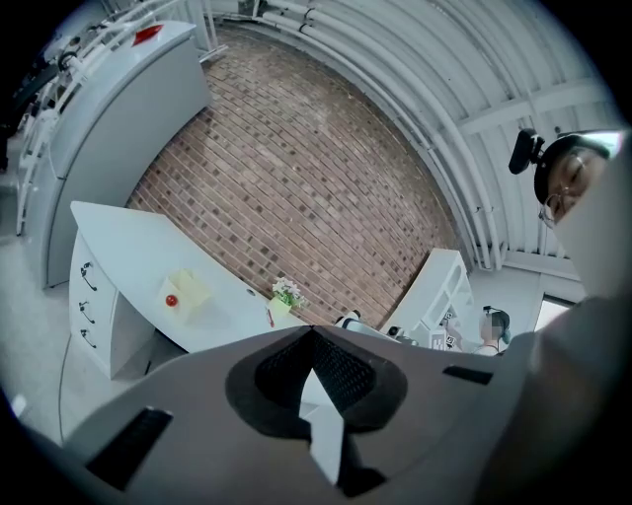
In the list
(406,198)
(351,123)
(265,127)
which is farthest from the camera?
(406,198)

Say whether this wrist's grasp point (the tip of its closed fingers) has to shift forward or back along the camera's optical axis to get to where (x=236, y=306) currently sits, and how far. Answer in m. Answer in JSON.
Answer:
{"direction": "forward", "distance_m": 0.453}

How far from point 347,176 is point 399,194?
19.11 inches

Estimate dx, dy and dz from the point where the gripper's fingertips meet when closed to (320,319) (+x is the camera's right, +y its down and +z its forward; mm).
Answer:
(28, 424, 889)

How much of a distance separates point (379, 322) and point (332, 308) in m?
0.499

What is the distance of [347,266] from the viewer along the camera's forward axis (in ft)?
3.297

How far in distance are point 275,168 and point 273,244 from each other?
46.1 cm

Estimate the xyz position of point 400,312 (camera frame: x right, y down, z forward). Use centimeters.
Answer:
(67.9, 48.4, 104.8)

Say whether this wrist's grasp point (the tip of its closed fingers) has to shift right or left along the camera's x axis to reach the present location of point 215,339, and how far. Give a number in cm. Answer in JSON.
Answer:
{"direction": "left", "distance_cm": 28.8}

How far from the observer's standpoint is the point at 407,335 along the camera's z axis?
19.9cm

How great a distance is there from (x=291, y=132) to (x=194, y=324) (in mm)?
1103

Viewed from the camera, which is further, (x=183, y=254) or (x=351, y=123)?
(x=351, y=123)

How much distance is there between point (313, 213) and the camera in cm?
90.4

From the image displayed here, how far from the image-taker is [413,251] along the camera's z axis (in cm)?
116.6

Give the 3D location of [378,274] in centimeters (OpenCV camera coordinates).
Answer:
(48.6, 17.7, 108.7)

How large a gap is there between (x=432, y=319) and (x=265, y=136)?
1.747 metres

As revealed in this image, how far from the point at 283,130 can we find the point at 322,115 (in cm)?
31.7

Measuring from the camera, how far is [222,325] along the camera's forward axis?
40.7cm

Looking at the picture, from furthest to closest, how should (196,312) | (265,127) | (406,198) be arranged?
(406,198) > (265,127) > (196,312)

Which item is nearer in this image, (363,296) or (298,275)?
(298,275)

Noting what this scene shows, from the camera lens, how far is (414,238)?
3.789ft

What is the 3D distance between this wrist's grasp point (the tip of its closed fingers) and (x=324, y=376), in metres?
0.043

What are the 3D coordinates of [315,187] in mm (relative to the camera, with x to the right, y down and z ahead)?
(1, -400, 888)

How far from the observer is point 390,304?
116.1 centimetres

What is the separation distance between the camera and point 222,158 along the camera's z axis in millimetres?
721

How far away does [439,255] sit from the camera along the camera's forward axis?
1058mm

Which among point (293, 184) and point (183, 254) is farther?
point (293, 184)
